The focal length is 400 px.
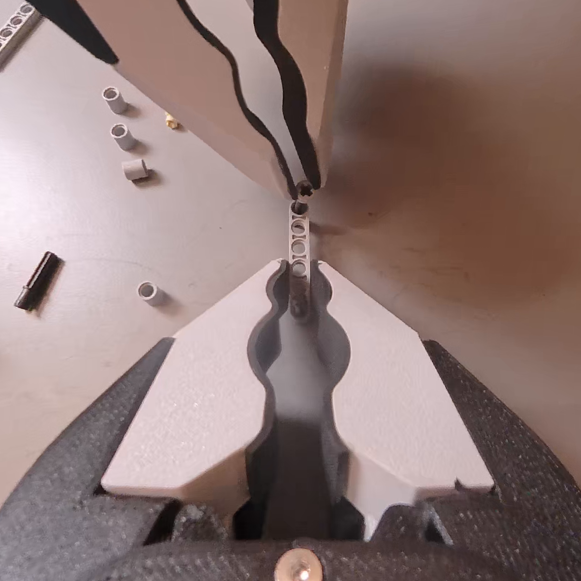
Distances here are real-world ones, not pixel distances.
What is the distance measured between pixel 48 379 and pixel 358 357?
119 mm

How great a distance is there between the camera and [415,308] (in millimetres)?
151

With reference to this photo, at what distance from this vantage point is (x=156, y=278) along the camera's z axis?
158 millimetres

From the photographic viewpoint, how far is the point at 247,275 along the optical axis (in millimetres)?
157

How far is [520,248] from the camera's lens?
0.516 ft

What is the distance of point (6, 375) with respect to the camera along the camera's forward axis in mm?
147

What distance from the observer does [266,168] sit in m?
0.123

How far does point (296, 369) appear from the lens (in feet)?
0.474

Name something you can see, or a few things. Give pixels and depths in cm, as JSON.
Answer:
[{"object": "longer grey holed beam", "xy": [8, 38], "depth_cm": 19.2}, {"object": "thin light grey beam", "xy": [298, 235], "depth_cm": 15.2}, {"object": "pale table", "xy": [494, 291], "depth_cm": 15.2}, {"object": "small black pin", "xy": [298, 299], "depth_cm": 14.6}]

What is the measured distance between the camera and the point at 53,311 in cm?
15.4

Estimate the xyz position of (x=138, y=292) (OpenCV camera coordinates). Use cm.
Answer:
(-5.6, 0.1, 14.8)

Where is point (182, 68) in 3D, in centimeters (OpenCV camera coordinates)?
(-2.5, -5.2, 9.7)
